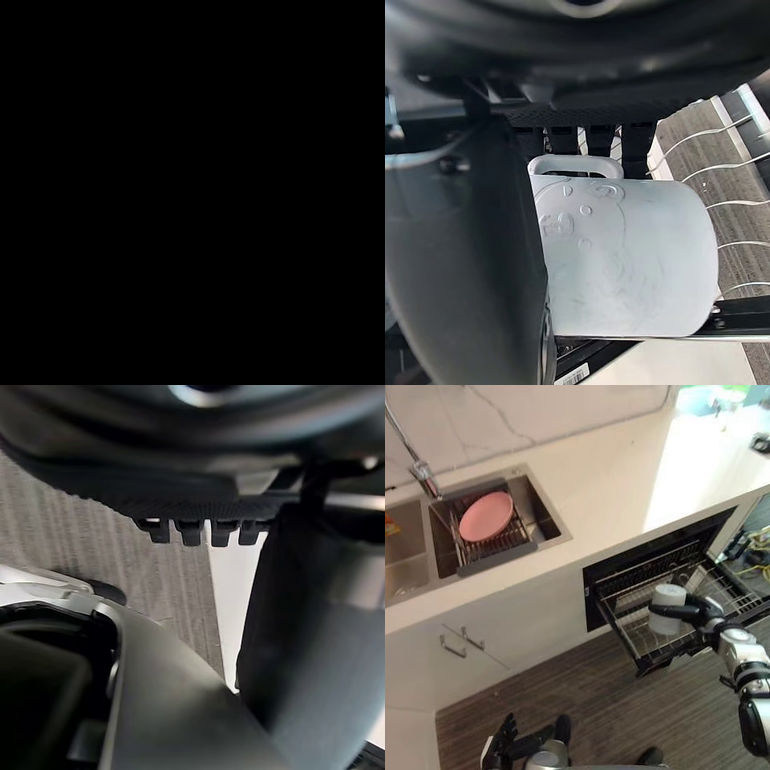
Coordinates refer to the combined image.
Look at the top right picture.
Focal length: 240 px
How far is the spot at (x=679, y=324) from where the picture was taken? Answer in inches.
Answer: roughly 3.6 in
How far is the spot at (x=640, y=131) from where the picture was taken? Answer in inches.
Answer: roughly 4.5 in
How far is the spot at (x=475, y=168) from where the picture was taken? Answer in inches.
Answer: roughly 1.7 in
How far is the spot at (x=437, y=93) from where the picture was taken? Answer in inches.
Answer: roughly 1.7 in
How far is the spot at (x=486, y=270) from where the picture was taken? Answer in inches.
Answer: roughly 1.8 in
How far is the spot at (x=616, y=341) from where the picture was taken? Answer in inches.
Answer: roughly 14.6 in
